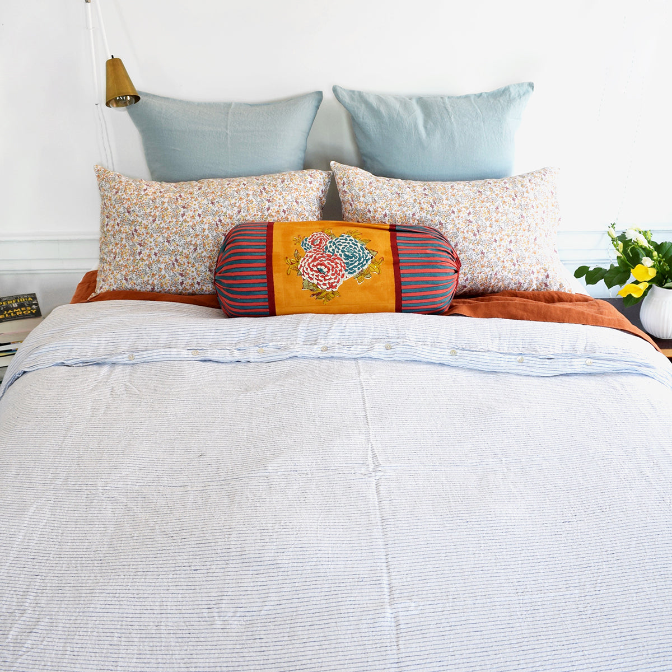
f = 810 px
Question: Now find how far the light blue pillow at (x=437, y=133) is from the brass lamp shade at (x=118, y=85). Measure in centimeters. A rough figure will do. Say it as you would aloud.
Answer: One hundred centimetres

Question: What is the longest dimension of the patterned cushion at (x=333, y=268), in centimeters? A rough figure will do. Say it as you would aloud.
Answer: Sixty-six centimetres

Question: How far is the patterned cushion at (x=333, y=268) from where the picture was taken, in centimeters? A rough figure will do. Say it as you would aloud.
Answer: Two hundred eighteen centimetres

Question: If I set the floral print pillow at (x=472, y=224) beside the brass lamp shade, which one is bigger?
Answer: The floral print pillow

